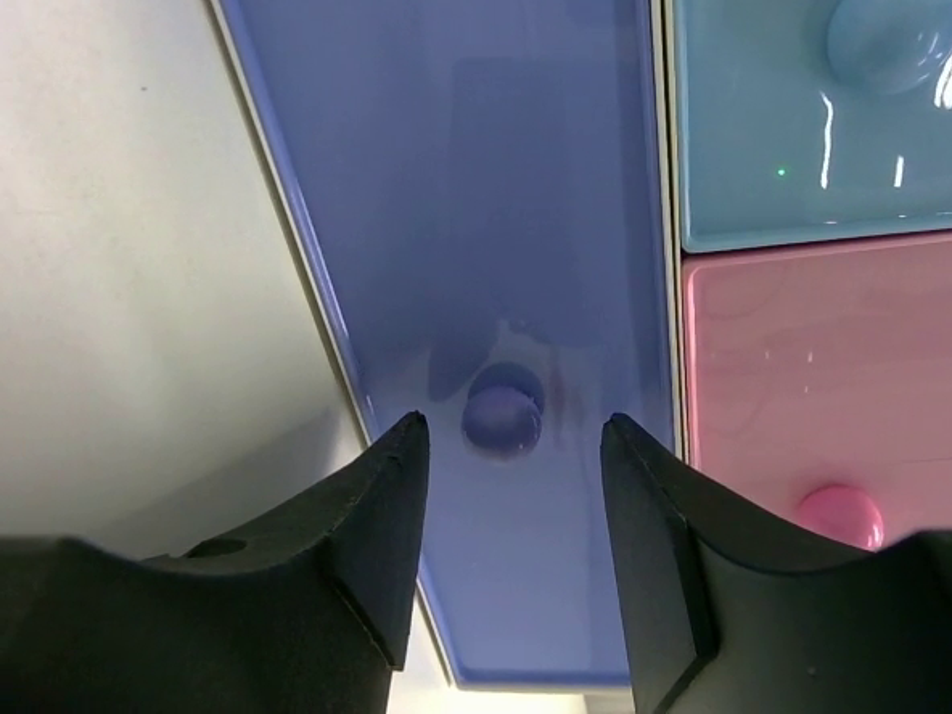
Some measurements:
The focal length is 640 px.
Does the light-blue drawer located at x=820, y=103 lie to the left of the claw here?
nope

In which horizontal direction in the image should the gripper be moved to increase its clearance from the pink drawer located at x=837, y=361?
left

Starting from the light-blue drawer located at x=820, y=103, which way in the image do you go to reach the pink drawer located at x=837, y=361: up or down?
down

